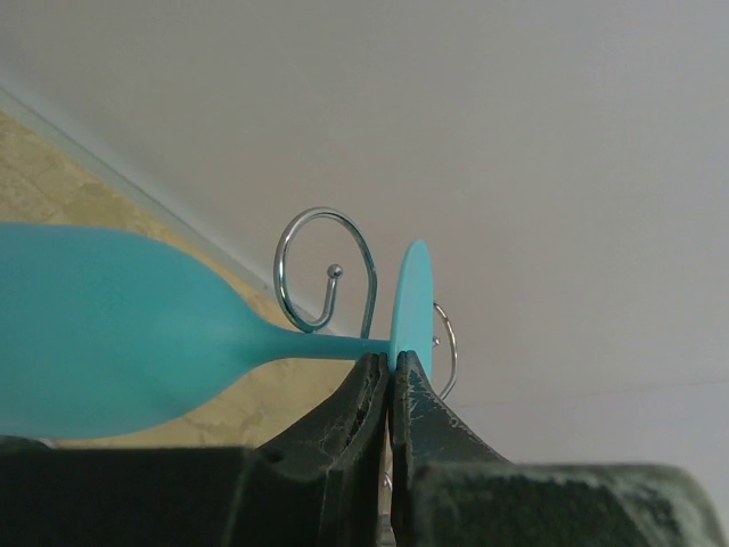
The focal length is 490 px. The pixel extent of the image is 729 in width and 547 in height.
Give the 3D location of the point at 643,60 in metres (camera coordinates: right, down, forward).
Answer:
(0.207, -0.158, 0.342)

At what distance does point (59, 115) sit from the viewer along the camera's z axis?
0.461m

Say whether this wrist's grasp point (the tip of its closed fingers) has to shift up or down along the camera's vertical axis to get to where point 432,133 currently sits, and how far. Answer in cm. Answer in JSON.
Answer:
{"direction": "up", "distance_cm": 14.9}

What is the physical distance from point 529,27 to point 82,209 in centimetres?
41.3

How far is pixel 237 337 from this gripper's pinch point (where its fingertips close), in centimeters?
5.5

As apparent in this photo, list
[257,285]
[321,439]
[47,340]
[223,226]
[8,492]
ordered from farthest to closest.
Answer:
1. [257,285]
2. [223,226]
3. [47,340]
4. [321,439]
5. [8,492]

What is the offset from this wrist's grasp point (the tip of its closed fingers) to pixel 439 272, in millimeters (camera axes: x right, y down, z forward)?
(87, -27, 468)

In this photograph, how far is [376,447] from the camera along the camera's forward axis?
87 millimetres

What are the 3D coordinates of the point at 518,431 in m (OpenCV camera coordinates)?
(0.331, 0.338, 1.013)

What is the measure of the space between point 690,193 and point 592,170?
108mm

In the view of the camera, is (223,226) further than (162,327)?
Yes

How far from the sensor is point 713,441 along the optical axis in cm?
81.8

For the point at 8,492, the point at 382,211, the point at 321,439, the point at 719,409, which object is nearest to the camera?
the point at 8,492

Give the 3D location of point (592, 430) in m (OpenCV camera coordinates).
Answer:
(0.460, 0.316, 0.934)

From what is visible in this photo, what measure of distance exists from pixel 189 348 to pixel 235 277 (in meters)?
0.478

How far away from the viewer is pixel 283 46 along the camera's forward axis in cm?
37.8

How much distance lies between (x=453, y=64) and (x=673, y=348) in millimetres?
635

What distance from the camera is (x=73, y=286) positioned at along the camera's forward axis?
0.528ft

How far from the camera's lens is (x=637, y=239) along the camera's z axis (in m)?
0.516

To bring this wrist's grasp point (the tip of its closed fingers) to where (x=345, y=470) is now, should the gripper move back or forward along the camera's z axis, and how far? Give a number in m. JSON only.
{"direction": "back", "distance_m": 0.085}

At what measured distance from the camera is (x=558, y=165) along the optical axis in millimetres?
439

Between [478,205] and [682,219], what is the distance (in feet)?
0.710

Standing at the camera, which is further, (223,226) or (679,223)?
(223,226)

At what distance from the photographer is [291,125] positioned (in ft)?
1.455

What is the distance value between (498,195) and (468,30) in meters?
0.179

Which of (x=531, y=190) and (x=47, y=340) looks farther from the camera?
(x=531, y=190)

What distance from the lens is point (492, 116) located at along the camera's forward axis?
40.4 centimetres
